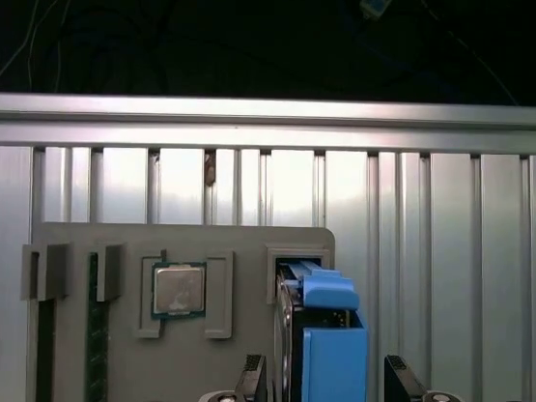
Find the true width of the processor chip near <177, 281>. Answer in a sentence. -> That'd be about 3.3 cm.
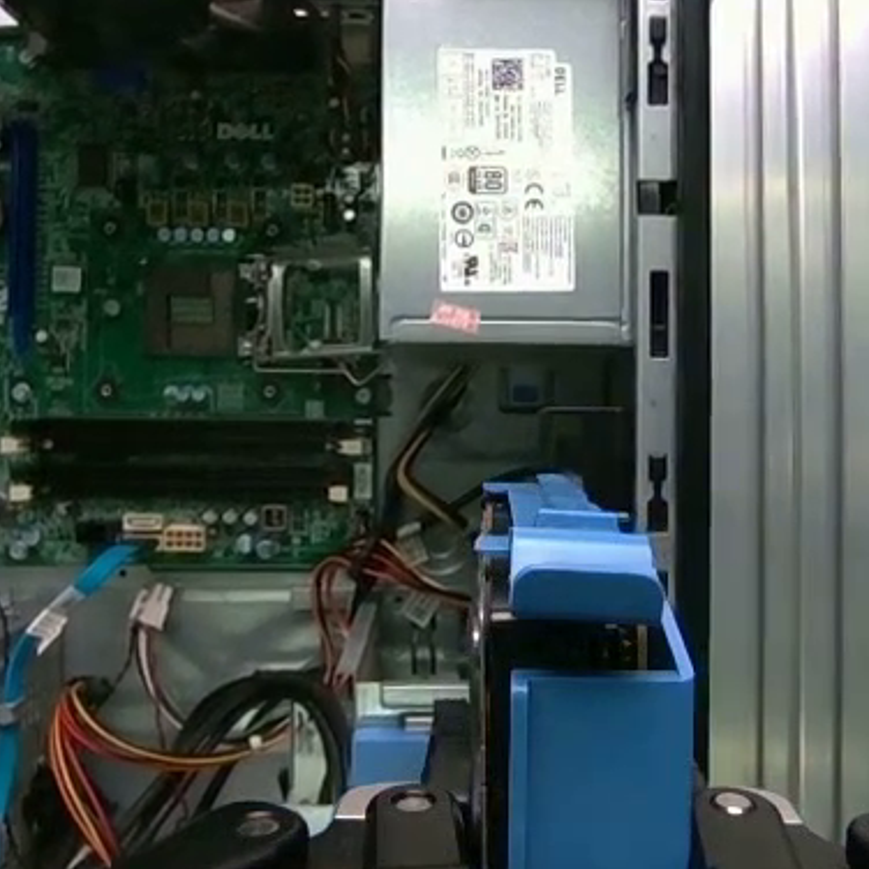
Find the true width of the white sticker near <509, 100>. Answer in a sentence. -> That'd be about 4.0 cm.
